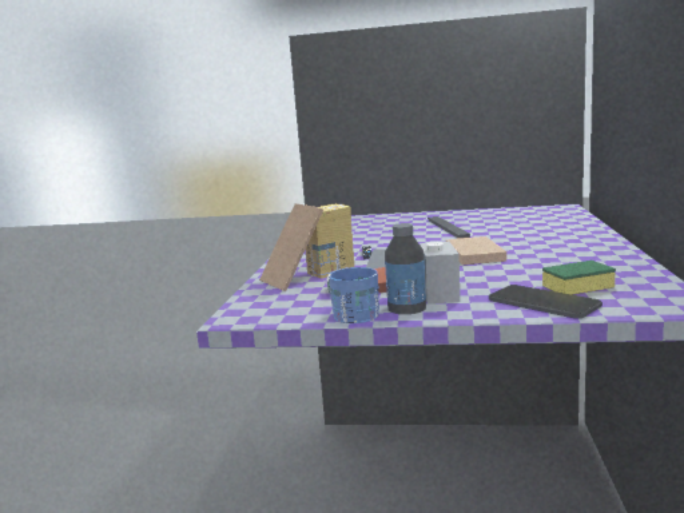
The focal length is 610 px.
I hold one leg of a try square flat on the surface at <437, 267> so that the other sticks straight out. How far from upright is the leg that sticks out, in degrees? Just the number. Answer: 90
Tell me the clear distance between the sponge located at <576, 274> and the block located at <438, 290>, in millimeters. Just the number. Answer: 137
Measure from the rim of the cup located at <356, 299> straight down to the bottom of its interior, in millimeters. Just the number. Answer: 61
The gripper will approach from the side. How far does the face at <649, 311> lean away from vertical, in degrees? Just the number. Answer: 90
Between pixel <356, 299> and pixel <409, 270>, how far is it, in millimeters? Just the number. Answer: 88
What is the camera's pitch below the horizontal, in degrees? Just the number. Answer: 14
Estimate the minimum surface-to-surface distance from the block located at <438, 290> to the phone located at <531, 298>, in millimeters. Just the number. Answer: 42
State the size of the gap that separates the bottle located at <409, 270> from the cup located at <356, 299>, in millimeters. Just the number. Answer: 14
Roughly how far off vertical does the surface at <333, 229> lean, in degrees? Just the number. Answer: 0
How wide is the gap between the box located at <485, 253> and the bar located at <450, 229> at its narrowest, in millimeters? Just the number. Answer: 75
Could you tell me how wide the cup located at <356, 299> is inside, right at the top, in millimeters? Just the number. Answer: 66
